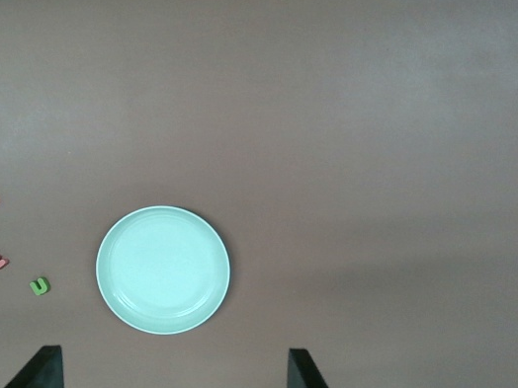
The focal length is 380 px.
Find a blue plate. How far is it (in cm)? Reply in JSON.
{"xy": [163, 265], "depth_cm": 58.9}
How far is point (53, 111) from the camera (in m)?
0.557
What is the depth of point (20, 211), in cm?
58.4
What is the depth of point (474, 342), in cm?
60.0
